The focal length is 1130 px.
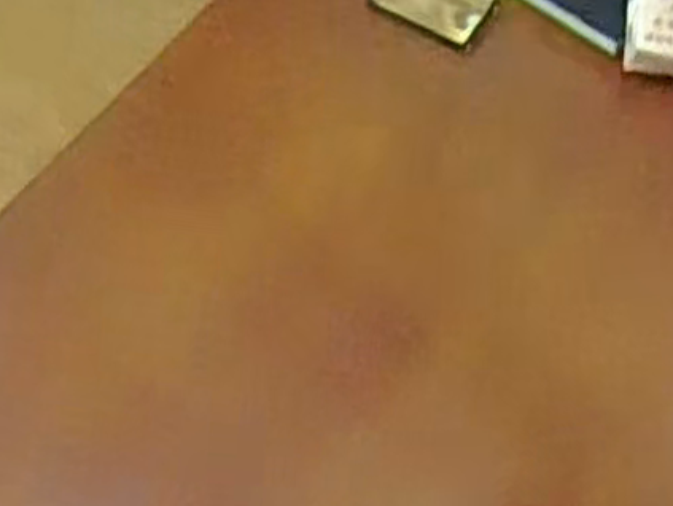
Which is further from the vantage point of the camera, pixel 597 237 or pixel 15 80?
pixel 15 80

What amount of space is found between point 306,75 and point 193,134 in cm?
6.6

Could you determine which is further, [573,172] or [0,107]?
[0,107]

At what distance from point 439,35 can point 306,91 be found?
0.075 metres

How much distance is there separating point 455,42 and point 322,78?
7.1 centimetres

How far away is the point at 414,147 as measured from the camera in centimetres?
57.2

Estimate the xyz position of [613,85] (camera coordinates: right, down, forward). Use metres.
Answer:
(0.142, -0.086, 0.577)

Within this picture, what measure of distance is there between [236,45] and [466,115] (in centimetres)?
12.7

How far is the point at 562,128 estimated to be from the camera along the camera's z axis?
57.3 cm

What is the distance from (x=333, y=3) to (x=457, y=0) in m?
0.066

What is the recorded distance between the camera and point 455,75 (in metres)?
0.583

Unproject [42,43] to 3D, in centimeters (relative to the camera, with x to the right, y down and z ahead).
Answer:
(-41.6, -29.6, 164.2)

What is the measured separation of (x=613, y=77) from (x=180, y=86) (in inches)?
8.81

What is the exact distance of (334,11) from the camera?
0.601 m

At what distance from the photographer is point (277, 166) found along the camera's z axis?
0.580 m

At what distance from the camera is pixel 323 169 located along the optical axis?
57.4 cm

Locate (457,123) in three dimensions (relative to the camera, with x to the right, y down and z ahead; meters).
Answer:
(0.062, -0.066, 0.576)

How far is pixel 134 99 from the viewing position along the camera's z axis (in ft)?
1.946

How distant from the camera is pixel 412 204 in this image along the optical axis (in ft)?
1.856

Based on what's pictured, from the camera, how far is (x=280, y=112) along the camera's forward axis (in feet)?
1.912
